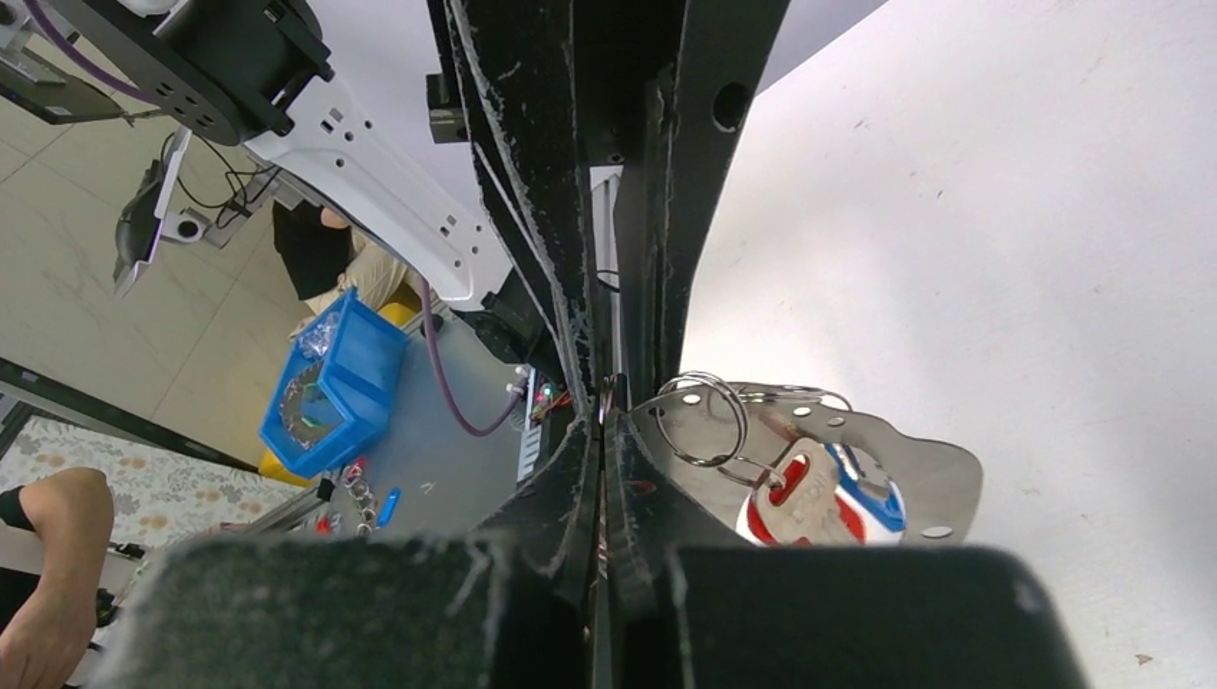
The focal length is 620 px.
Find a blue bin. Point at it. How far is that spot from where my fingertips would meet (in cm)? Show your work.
Where the fingertips would meet: pixel (604, 424), depth ≈ 14.9 cm
Blue bin: pixel (360, 362), depth ≈ 87.4 cm
Forward = object depth − fingertip depth = 87.4 − 14.9 = 72.5 cm
Right of the fingertips ≈ -35.0 cm
Down from the fingertips ≈ 0.0 cm
Distance = √(forward² + right² + down²) = √(72.5² + (-35.0)² + 0.0²) = 80.5 cm
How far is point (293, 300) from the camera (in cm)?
290.3
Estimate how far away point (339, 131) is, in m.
0.416
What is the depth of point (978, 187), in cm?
42.2
